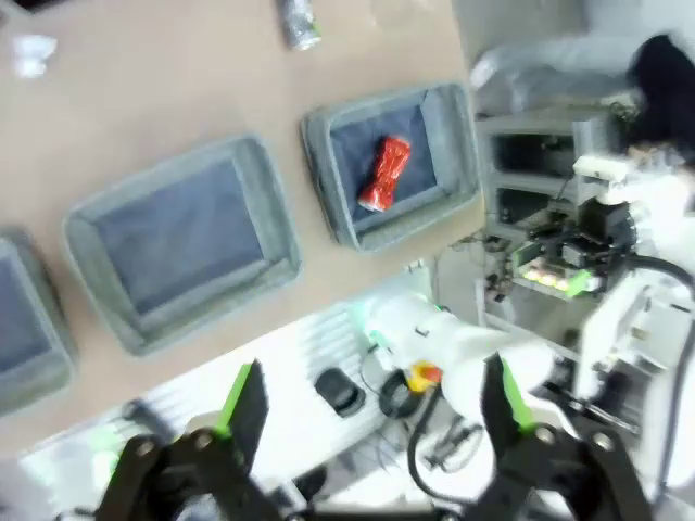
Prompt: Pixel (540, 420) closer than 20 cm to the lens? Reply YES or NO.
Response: YES

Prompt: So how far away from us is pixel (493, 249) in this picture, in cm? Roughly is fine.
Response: It's about 223 cm away.

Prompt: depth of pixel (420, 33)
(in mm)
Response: Its depth is about 635 mm.

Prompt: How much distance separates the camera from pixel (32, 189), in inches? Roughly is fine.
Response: Somewhere near 15 in.

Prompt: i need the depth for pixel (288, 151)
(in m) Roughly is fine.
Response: I'd estimate 0.57 m.

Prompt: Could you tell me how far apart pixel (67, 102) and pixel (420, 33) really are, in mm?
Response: 600 mm or so.

